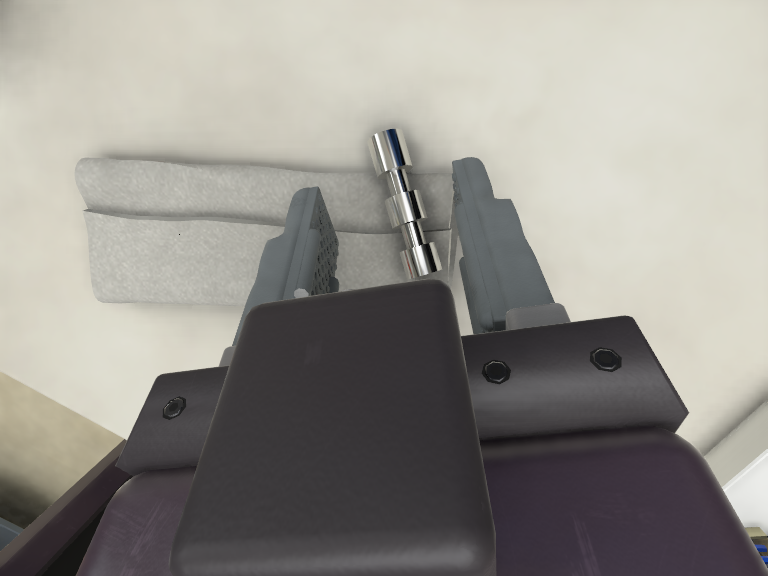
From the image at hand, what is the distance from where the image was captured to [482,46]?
0.612ft

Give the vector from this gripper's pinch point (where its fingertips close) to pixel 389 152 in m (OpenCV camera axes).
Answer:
(0.000, -0.031, 0.031)

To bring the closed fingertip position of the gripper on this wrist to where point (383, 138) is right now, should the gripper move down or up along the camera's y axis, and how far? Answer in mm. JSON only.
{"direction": "up", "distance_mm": 37}

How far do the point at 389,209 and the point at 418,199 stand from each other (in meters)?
0.015

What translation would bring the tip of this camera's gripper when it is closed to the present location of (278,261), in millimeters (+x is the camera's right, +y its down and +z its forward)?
(-34, 25, -36)

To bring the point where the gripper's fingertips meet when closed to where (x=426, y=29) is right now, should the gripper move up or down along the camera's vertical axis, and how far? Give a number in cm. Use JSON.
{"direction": "up", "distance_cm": 8.9}

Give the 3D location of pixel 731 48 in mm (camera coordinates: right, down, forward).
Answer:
(155, -107, 177)

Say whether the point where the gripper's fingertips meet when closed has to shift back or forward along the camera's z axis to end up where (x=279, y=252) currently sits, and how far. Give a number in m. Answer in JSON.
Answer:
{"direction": "back", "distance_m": 0.033}

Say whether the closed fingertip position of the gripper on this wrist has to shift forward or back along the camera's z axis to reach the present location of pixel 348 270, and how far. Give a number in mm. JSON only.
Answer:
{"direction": "forward", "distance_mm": 54}

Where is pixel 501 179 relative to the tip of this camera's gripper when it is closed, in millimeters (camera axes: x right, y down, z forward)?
(57, -23, 48)

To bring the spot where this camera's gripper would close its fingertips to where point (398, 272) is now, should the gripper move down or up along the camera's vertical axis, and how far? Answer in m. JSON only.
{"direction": "down", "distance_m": 0.024}

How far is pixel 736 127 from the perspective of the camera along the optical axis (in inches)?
7.32

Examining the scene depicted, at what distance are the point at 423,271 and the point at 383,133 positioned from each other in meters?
0.067

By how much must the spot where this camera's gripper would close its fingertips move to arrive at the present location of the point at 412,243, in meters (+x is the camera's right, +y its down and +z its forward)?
(0.011, 0.011, 0.036)

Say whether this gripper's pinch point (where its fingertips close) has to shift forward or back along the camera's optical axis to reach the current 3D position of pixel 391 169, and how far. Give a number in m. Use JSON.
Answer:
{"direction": "forward", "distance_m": 0.032}

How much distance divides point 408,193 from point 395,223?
0.050 ft

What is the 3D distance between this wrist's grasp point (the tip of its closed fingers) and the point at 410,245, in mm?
40

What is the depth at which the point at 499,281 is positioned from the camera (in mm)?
95

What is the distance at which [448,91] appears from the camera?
193 millimetres

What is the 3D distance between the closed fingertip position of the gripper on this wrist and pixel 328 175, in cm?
6.0
